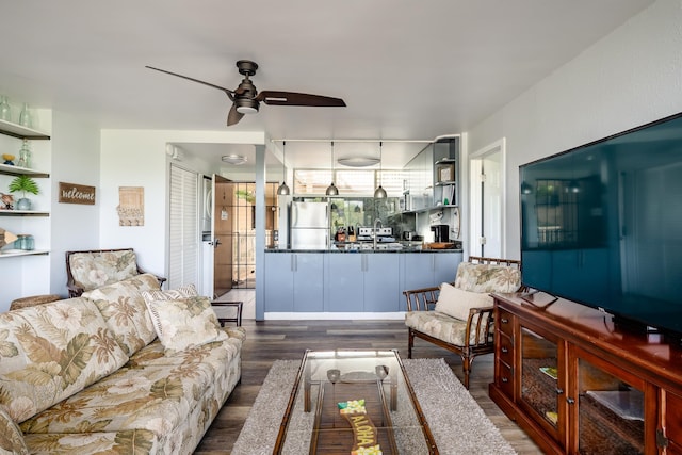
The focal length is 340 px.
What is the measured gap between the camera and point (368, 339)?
3686 mm

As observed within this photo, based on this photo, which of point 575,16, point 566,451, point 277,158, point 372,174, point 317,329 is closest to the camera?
point 566,451

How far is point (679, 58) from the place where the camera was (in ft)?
5.59

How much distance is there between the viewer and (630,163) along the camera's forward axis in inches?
60.4

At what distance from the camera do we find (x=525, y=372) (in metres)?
2.10

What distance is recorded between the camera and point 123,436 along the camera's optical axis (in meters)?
1.33

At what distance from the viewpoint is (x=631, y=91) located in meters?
1.99

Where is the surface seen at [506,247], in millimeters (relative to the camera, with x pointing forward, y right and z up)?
(3465, 1702, -208)

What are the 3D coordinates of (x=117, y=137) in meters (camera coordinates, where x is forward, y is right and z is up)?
(4.28, -2.83, 1.13)

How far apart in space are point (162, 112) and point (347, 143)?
2.55 m

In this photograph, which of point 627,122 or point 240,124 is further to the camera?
point 240,124

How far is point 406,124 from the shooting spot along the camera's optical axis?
4.11m

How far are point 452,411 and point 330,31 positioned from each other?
260 centimetres

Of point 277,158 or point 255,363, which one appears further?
point 277,158

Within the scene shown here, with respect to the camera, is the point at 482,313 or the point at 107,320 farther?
the point at 482,313

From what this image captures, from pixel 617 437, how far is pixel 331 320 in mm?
3309

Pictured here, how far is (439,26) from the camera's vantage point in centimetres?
209

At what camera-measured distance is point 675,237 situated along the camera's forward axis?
1335 mm

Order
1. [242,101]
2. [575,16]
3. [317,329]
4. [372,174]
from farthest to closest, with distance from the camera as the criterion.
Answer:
[372,174]
[317,329]
[242,101]
[575,16]

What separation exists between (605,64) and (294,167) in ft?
18.7

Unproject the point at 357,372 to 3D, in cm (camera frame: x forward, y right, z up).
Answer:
(223, 11, -96)

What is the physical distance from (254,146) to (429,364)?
136 inches

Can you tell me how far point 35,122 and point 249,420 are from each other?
12.3 ft
